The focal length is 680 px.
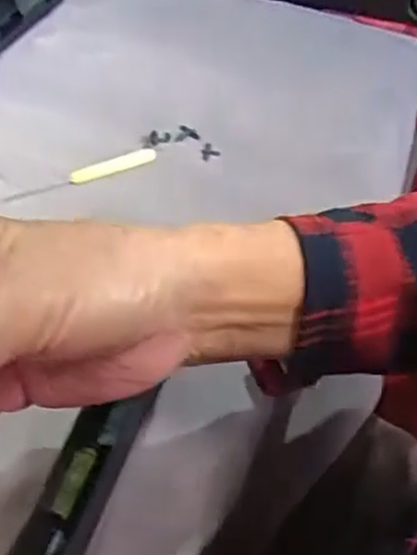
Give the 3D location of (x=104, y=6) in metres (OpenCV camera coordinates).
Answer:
(-0.098, -0.251, 0.660)

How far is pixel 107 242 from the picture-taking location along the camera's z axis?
0.726 feet

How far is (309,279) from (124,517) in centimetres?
14.7

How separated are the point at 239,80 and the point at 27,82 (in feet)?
0.628

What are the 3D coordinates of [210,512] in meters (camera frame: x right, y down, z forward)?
(0.001, 0.114, 0.324)

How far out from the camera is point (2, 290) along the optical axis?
201mm

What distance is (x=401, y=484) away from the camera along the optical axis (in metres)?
0.450

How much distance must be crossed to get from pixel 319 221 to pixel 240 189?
0.804 ft

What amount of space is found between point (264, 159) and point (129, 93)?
13.2 centimetres

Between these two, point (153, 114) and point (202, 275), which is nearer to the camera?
point (202, 275)

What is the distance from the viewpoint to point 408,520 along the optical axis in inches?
17.25

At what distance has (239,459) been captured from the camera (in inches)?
13.12

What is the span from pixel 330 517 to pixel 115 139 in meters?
0.312

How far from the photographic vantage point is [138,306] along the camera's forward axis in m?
0.220

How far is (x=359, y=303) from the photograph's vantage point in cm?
27.2

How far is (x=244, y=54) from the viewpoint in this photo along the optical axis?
0.648m

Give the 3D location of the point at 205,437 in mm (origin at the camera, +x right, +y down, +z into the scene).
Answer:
(-1, 79, 335)

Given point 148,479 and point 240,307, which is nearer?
point 240,307

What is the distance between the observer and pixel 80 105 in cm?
54.1

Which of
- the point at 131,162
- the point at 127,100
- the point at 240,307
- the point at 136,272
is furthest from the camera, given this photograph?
the point at 127,100

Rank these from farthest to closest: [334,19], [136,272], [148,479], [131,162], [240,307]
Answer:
1. [334,19]
2. [131,162]
3. [148,479]
4. [240,307]
5. [136,272]

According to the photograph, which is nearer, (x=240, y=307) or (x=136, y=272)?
(x=136, y=272)

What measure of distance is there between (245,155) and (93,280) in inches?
13.08
